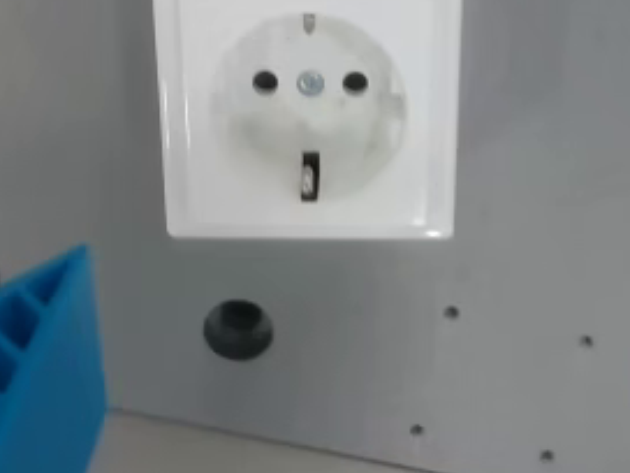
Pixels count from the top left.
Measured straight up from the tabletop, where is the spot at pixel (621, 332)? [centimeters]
It's 0.0 cm up.

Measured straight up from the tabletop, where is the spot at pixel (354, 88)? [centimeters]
It's 2.9 cm up.

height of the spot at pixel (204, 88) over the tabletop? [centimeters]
It's 4.6 cm up.

